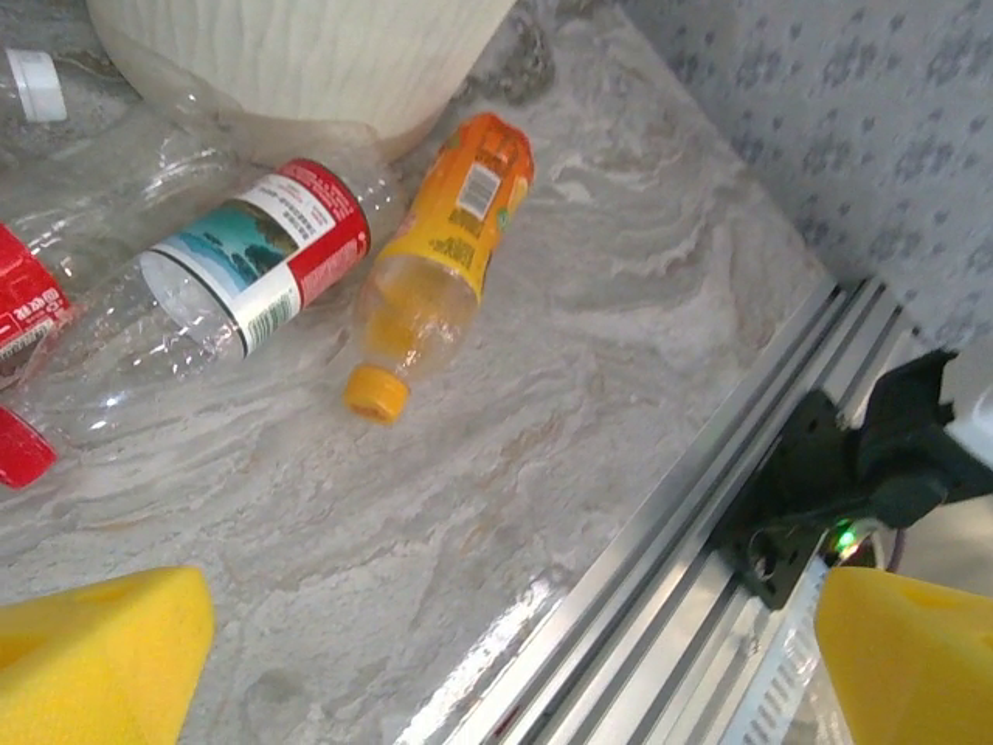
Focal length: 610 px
Toward the red cap near column 28, row 457, the red label near column 33, row 301 must move in the image in this vertical direction: down.
To be horizontally centred in the photo, the red label near column 33, row 301 would need to move right.
To avoid the red cap near column 28, row 457, the gripper should sidestep right.
